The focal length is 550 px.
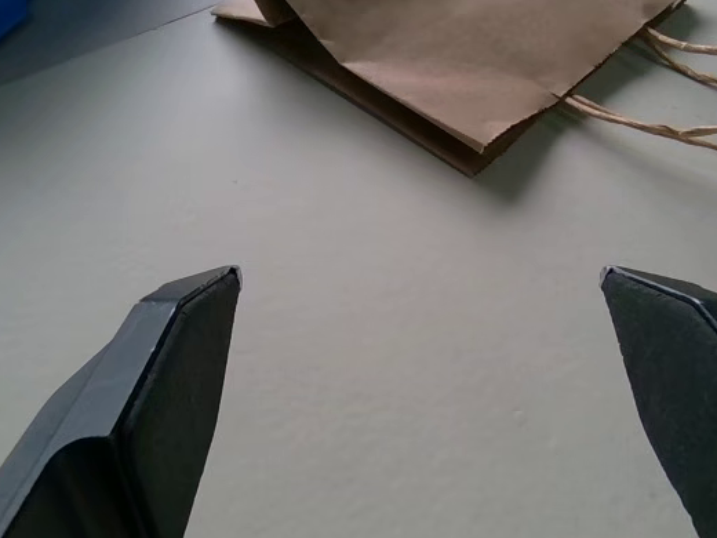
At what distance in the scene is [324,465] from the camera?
133 mm

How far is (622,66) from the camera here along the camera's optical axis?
0.765 ft

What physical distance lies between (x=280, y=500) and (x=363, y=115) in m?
0.139

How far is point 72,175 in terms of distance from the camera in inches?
7.22

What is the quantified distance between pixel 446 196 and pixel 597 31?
12.2 centimetres

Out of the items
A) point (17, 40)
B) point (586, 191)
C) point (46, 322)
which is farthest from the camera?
point (17, 40)

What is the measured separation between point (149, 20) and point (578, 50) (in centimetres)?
18.9

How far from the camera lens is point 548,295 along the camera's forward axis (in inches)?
6.38

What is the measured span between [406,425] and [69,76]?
0.620ft

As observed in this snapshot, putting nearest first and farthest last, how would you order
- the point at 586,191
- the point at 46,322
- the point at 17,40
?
the point at 46,322 → the point at 586,191 → the point at 17,40

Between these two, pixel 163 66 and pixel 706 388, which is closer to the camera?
pixel 706 388

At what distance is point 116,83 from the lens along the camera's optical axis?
0.214m

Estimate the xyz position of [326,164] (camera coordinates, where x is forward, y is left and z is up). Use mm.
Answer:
(190, 11, 36)

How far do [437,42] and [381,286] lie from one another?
0.383ft

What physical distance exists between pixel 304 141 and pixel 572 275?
10.3 centimetres

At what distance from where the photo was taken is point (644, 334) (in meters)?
0.088

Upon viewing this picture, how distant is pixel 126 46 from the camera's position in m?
0.231

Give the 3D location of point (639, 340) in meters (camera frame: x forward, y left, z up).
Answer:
(0.089, -0.047, -0.012)

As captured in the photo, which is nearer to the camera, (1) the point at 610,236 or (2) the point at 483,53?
(1) the point at 610,236

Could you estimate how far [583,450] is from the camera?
0.136m

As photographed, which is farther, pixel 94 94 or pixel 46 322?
pixel 94 94

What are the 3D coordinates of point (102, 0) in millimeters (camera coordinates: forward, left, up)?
(255, 119, 126)

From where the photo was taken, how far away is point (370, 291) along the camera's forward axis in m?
0.162
